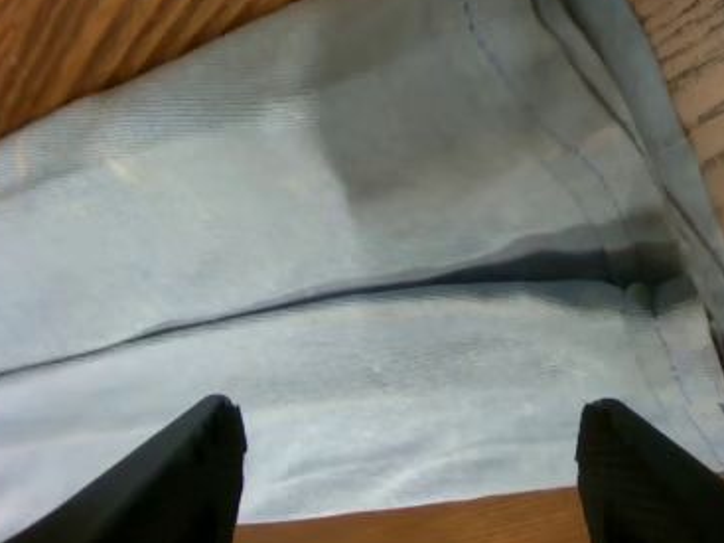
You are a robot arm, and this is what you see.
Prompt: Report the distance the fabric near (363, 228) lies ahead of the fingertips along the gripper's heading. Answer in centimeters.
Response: 6.2 centimeters forward.

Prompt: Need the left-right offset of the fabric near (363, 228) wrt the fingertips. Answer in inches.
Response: That's 0.4 inches left.

